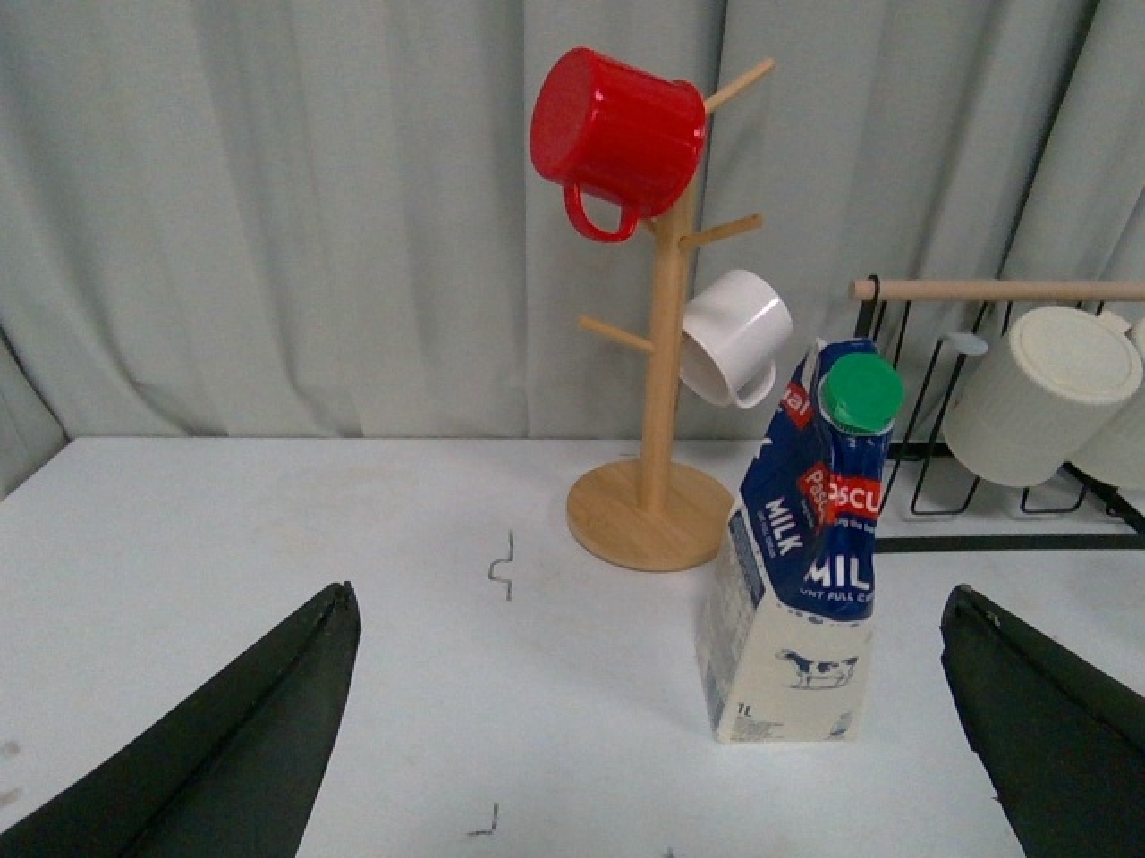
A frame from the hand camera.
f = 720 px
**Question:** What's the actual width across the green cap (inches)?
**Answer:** 1.2

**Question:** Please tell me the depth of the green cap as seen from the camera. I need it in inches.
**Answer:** 10.5

